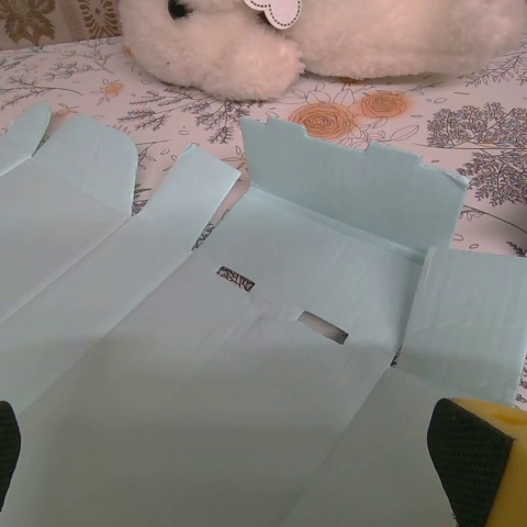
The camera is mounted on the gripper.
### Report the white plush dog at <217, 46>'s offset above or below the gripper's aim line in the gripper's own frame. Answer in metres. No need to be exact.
0.08 m up.

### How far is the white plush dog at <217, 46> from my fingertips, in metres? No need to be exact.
0.23 m.

